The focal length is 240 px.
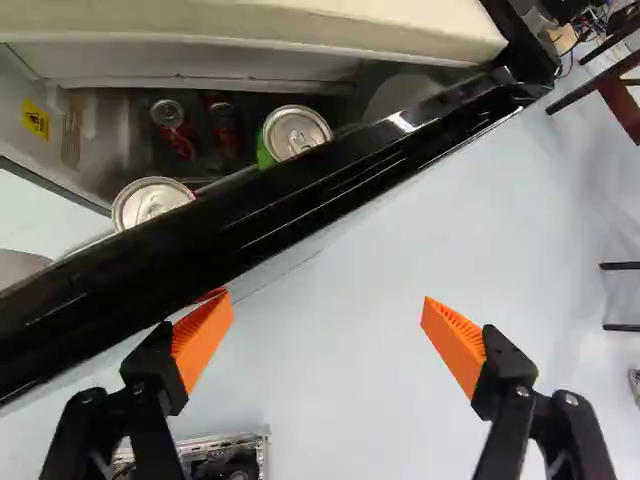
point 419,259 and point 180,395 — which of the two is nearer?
point 180,395

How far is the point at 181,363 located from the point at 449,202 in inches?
48.92

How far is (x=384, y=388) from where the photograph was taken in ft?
2.965

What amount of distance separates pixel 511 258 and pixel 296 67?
1341mm

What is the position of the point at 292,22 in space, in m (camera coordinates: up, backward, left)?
(0.138, -0.143, 0.022)

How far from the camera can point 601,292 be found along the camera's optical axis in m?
1.317

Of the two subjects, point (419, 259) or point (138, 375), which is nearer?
point (138, 375)

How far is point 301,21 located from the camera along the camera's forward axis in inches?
5.65

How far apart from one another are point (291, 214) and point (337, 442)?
0.970 metres

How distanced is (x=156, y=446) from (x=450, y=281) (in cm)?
116.1

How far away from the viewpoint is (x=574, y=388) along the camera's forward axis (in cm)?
117.1

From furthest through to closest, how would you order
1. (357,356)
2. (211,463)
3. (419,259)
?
(419,259), (357,356), (211,463)

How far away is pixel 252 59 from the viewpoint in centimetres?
23.0

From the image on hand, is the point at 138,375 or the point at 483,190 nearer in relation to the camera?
the point at 138,375

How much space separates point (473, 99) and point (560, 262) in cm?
156.9

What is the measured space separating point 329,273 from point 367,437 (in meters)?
0.604

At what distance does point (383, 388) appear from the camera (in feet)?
2.962

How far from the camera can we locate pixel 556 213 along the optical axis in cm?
131.2

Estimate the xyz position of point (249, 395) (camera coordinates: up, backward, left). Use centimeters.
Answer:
(-47.9, -78.1, 26.0)

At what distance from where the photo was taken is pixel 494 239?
46.17 inches

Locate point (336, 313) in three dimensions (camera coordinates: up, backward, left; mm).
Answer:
(-244, -908, -29)

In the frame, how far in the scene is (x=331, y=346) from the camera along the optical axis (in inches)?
34.67

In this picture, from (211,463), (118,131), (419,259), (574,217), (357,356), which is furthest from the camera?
(574,217)
